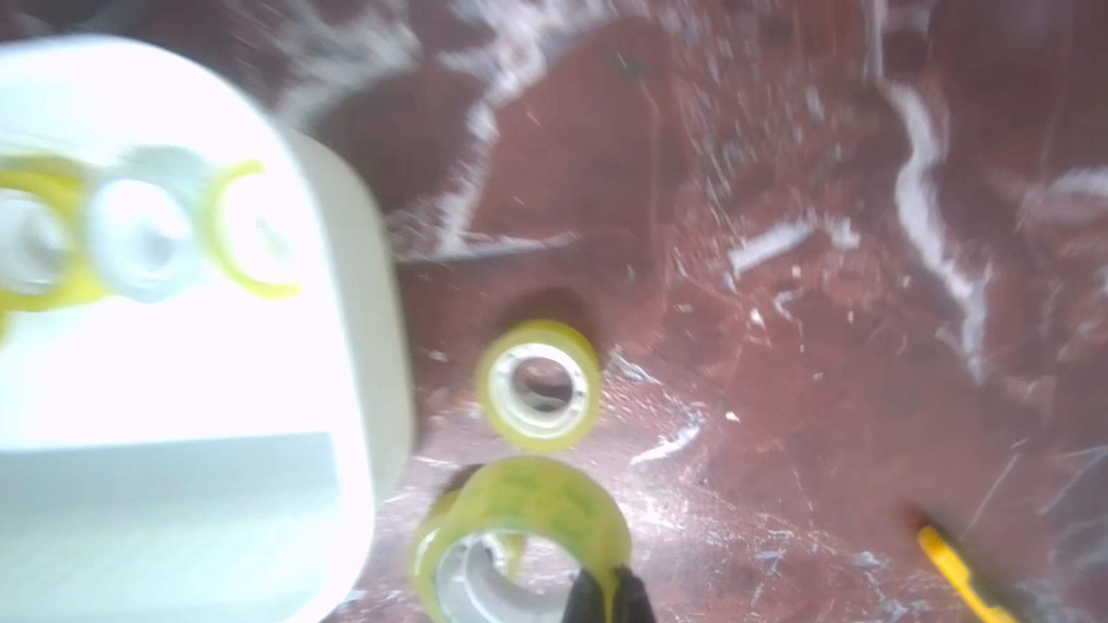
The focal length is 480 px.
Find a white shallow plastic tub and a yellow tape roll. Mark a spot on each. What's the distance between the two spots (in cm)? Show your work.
White shallow plastic tub: pixel (173, 448), depth ≈ 20.8 cm
Yellow tape roll: pixel (541, 425), depth ≈ 18.8 cm
Offset across the image ≈ 16.4 cm
Depth offset = 20.8 − 18.8 = 2.0 cm
Total distance = √(offset across the image² + depth offset²) = √(16.4² + 2.0²) = 16.5 cm
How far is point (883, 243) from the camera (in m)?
0.19
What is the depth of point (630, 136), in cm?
18.1
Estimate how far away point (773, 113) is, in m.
0.18
